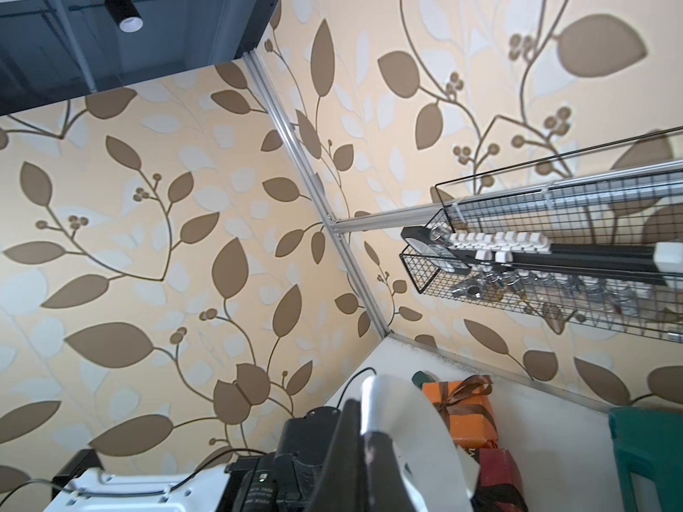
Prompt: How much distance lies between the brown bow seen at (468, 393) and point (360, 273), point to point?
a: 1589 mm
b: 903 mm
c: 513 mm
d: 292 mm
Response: c

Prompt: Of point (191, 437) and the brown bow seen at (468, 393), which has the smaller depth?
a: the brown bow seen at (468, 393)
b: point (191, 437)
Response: a

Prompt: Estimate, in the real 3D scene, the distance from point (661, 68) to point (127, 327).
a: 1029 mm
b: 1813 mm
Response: a

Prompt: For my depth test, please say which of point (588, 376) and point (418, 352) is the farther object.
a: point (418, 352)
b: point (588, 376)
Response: a

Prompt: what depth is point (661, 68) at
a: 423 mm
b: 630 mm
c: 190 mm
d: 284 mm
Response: d

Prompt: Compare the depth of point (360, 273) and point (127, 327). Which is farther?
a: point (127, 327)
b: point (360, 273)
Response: b

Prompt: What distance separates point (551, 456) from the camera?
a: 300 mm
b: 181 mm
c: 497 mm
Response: c

